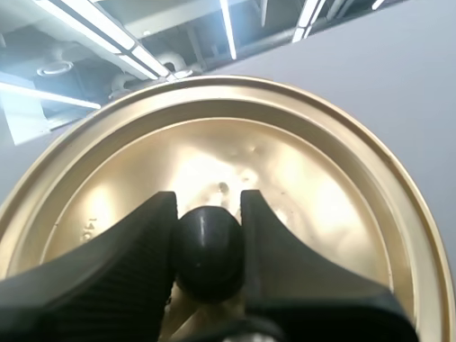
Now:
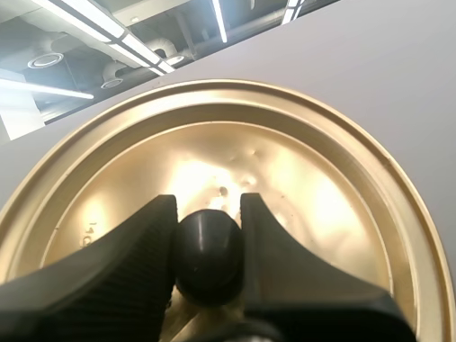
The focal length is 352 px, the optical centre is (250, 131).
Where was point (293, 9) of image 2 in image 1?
[303, 29]
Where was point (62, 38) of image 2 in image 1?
[74, 48]
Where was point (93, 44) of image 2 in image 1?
[104, 55]
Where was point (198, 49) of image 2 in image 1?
[207, 64]
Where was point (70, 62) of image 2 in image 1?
[80, 72]
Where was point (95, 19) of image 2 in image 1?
[107, 30]
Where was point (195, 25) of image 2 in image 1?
[205, 41]
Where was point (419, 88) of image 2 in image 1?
[436, 112]
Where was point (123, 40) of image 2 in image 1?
[133, 52]
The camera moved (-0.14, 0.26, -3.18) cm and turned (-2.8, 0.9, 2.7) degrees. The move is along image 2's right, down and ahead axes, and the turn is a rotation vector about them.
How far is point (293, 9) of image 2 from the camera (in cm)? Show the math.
Match in image 1: (303, 29)
Lens distortion: small
Corrected for the turn = (303, 29) rotated by (2.8, -0.9, -2.7) degrees = (293, 8)
Shift in y = 8 - 9 = -1 px, too small to triangulate
Depth ≈ 426.3 cm
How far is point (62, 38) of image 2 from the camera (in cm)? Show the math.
Match in image 1: (74, 48)
Lens distortion: small
Corrected for the turn = (74, 48) rotated by (2.8, -0.9, -2.7) degrees = (61, 38)
Shift in x = 61 - 62 = -1 px, too small to triangulate
Depth ≈ 354.3 cm
